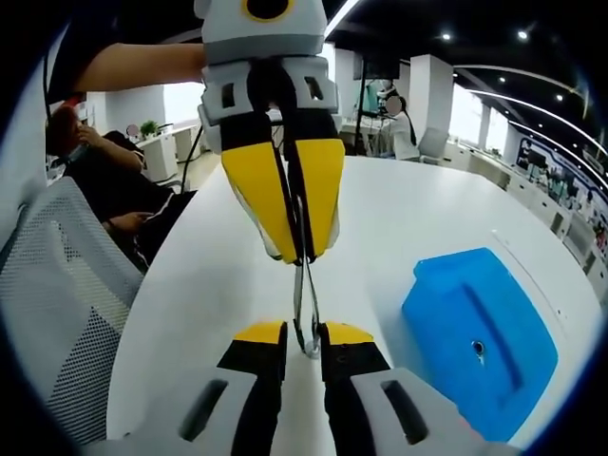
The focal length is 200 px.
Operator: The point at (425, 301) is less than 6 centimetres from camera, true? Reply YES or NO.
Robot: NO
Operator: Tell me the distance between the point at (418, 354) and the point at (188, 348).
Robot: From the point at (418, 354) to the point at (188, 348) it is 187 millimetres.
